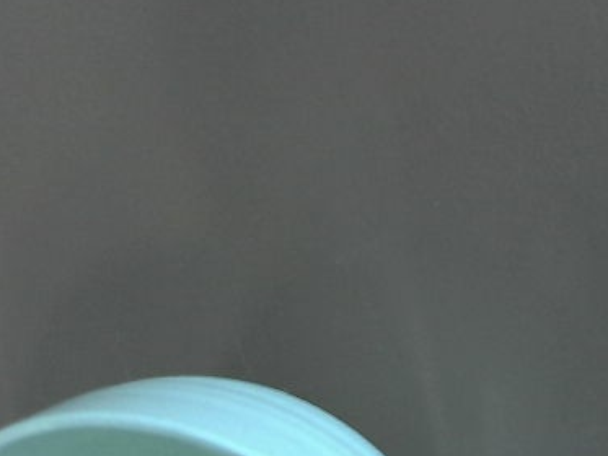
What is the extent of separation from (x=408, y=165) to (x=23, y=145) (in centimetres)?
12.5

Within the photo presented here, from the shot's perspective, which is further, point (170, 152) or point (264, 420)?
point (170, 152)

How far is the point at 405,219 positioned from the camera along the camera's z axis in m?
0.195

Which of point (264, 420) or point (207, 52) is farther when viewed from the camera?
point (207, 52)

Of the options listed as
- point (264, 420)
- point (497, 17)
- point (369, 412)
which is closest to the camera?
point (264, 420)

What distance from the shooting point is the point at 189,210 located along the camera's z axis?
22.2cm

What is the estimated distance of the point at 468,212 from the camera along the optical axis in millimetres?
187

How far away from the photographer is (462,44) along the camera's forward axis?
0.605 feet

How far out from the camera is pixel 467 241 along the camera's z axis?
188 mm

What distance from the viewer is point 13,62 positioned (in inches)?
9.62

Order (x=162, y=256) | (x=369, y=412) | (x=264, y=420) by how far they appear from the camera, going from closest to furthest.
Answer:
(x=264, y=420) → (x=369, y=412) → (x=162, y=256)

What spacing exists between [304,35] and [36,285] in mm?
118

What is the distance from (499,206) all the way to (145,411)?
0.095 m

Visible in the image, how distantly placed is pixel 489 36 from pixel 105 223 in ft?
0.415

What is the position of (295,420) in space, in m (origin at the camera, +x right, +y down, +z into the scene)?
(-0.002, 0.041, 0.160)

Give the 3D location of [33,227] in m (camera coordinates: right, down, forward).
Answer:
(-0.084, 0.000, 0.247)

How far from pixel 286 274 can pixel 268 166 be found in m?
0.030

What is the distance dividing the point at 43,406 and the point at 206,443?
11.6cm

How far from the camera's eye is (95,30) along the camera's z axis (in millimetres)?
230

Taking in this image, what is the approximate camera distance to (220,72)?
0.701 ft

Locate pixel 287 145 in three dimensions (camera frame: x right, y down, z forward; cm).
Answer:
(-0.4, -2.2, 20.7)

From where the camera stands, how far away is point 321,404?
0.210m

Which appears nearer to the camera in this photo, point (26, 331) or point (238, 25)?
point (238, 25)
